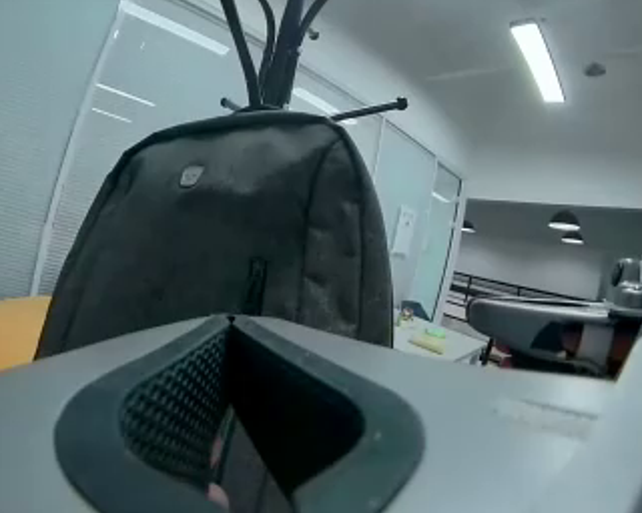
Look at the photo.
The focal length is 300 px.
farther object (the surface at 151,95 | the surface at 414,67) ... the surface at 414,67
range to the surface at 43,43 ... 0.717 metres
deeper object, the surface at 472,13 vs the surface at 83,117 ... the surface at 472,13
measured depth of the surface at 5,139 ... 0.747 metres
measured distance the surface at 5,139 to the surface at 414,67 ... 3.236 metres
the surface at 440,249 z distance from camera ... 3.764 metres
